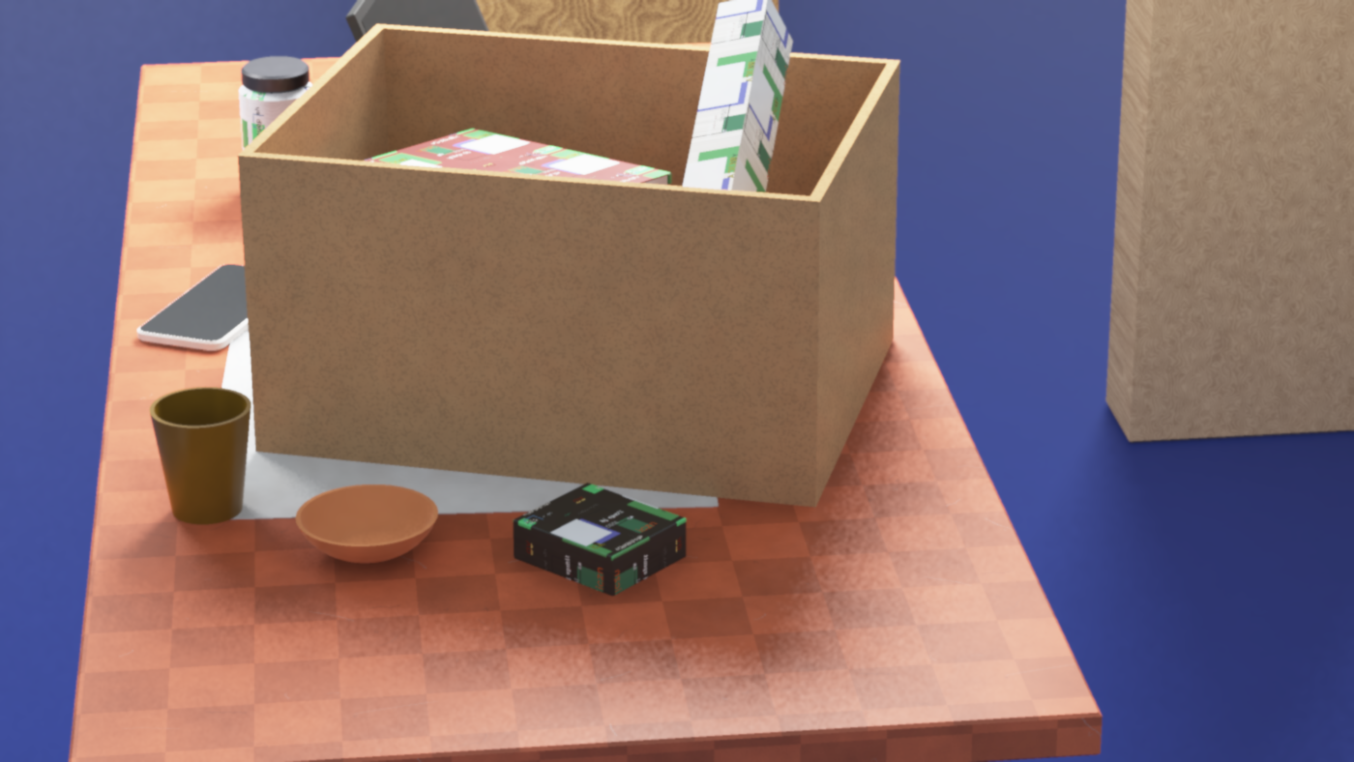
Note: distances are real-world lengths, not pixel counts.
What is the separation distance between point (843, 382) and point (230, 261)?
600 millimetres

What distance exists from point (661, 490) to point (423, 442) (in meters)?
0.17

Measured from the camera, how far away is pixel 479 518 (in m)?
2.24

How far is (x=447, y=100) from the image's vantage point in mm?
2517

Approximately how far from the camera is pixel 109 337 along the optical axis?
446.6 cm

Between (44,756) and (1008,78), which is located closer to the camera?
(44,756)

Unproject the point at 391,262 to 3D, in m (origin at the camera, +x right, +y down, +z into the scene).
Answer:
(-0.193, -0.080, 2.252)

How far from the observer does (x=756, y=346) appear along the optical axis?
2.21 metres

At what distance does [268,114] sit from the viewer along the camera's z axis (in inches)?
108.45

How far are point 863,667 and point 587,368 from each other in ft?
1.07

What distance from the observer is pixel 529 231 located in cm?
221.8

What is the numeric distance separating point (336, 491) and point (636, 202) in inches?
10.97

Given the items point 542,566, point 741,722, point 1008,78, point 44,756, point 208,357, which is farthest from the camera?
point 1008,78

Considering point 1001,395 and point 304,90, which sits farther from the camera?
point 1001,395

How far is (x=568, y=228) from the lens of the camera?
2.21 m

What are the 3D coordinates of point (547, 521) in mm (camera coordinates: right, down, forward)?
(-84, 91, 2166)

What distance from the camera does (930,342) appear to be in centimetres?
443.8
